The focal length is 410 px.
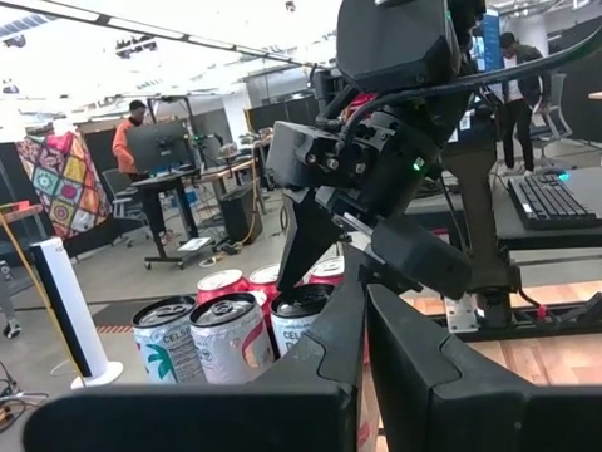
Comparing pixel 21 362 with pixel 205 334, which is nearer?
pixel 205 334

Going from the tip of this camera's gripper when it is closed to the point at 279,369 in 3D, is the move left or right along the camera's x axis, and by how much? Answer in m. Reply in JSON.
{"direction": "left", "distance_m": 0.021}

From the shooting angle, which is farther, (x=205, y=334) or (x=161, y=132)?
(x=161, y=132)

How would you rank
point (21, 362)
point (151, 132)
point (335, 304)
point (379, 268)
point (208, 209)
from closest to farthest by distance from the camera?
1. point (335, 304)
2. point (379, 268)
3. point (21, 362)
4. point (151, 132)
5. point (208, 209)

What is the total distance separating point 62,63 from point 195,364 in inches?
231.20

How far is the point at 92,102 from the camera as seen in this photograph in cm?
529.8

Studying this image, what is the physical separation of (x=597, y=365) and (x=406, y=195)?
51.8cm

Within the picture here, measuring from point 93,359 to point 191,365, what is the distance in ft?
8.36

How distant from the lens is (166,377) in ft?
1.09

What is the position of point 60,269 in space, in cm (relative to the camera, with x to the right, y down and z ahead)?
(-134.7, 24.4, 235.7)

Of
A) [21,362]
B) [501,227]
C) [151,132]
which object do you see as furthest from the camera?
[151,132]

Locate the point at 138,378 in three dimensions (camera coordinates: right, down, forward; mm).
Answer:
(-947, 892, 2422)

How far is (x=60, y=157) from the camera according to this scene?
5.21 metres

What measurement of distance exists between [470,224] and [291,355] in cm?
58.1

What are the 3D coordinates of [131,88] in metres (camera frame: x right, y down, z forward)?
(-2.183, -1.771, 5.378)

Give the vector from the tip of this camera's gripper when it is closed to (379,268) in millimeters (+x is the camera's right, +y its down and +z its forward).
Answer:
(32, 6, 143)

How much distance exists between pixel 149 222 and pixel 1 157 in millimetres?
1867

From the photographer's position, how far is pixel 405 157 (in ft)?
0.86

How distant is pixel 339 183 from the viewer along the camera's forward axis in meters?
0.26

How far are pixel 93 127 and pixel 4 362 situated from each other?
3.20m

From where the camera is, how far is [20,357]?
3.07 metres

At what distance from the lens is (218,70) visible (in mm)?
5477

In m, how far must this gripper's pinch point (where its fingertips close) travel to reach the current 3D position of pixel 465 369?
0.05

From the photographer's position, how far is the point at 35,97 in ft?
16.56

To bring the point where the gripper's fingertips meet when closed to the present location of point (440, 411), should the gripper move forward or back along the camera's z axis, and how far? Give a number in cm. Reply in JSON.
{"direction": "back", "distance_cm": 5.5}

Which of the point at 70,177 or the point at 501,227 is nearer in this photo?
the point at 501,227

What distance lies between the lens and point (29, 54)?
4.88 meters
